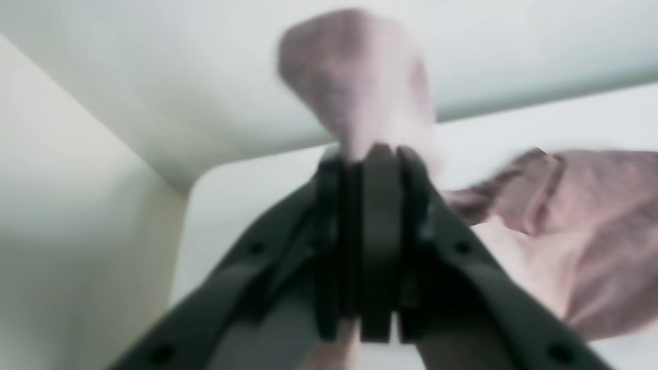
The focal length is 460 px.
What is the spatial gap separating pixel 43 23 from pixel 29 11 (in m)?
0.019

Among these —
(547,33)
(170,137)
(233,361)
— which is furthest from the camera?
(170,137)

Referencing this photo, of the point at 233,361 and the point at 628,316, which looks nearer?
the point at 233,361

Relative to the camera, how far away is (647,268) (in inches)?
17.31

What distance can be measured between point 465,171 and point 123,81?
1.674 ft

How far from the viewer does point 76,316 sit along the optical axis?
0.673m

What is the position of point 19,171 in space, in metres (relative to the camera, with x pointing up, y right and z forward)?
(0.016, -0.408, 0.641)

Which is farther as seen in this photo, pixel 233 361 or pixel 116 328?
pixel 116 328

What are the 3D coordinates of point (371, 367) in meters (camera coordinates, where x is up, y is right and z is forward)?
(-0.193, 0.045, 0.475)

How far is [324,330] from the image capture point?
0.337 feet

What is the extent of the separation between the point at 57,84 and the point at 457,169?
0.595 meters

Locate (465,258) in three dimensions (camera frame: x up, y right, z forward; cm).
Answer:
(-1.4, 2.5, 8.3)

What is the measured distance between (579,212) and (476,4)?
286mm

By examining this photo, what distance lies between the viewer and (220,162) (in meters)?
0.830

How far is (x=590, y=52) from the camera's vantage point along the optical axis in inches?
24.02

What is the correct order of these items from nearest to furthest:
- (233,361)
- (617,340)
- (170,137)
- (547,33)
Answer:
1. (233,361)
2. (617,340)
3. (547,33)
4. (170,137)

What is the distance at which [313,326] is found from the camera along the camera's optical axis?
0.100 m

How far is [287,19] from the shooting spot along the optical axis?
1.986 ft

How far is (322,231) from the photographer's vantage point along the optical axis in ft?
0.308

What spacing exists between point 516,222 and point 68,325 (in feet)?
2.022

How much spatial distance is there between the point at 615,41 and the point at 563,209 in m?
0.265

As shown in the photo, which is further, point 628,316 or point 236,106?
point 236,106

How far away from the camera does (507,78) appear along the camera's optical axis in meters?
0.655
